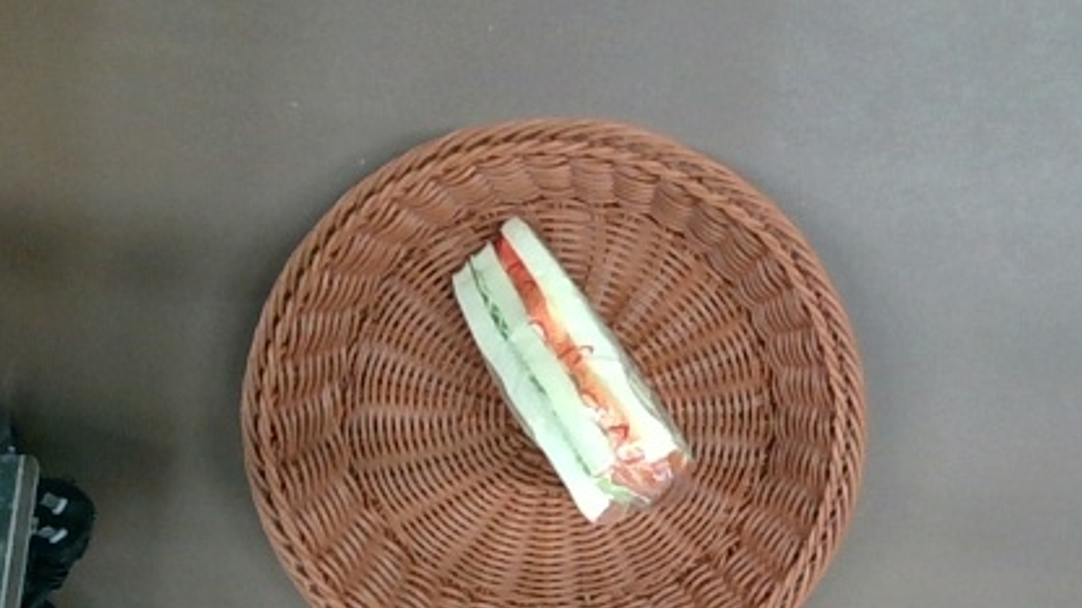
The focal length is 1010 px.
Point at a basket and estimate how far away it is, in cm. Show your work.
Position in the image: (412, 588)
Opposite edges: (243, 419), (864, 419)
Span in pixels = 864 − 243 = 621 px
True span ≈ 29.1 cm
Depth = focal length × true span / span in pixels = 1010 × 29.1 / 621 = 47.3 cm
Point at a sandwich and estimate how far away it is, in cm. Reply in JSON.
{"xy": [570, 375], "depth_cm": 42.4}
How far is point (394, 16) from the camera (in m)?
0.487
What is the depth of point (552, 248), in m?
0.492
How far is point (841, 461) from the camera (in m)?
0.482
